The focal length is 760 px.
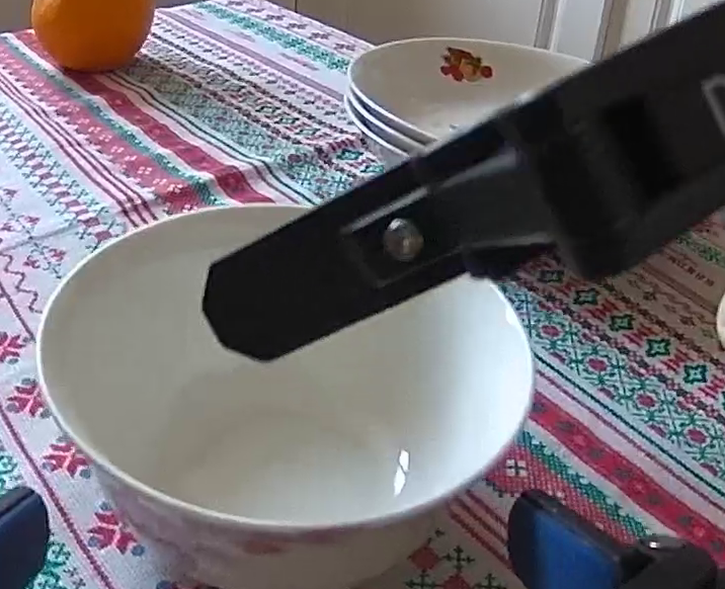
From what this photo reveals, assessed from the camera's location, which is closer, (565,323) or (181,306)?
(181,306)

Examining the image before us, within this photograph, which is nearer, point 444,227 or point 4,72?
point 444,227

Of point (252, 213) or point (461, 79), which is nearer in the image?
point (252, 213)

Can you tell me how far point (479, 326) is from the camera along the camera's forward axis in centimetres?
17.7

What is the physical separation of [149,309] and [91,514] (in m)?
0.05

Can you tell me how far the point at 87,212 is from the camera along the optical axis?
0.964ft

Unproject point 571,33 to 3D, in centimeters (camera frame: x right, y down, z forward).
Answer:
(27.6, -33.6, 91.3)

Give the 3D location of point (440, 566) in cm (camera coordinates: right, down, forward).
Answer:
(2.0, 6.6, 17.7)

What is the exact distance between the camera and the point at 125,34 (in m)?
0.43

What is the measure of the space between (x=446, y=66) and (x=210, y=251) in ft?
0.85

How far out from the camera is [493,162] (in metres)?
0.09

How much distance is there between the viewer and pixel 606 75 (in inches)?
2.89

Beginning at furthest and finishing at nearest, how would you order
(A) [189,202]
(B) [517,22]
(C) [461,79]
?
1. (B) [517,22]
2. (C) [461,79]
3. (A) [189,202]

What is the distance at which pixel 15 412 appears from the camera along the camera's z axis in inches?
7.88

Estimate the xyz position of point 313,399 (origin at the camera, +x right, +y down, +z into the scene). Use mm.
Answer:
(-13, 28, 200)

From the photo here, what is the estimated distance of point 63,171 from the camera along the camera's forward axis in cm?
32.4

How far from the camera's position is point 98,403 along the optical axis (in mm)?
162

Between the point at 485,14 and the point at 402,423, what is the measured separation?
94.8 centimetres

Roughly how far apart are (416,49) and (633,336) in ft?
0.69

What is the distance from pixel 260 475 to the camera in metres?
0.18

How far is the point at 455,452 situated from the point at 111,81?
0.35 meters

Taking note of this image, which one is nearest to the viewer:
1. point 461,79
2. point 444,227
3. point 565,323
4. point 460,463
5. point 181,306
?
point 444,227

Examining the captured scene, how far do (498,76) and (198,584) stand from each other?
33.8 centimetres
